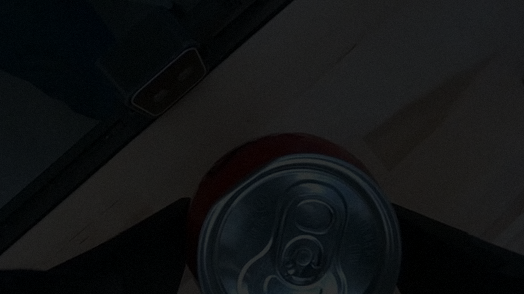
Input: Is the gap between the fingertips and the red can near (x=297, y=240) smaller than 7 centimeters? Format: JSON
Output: {"value": true}
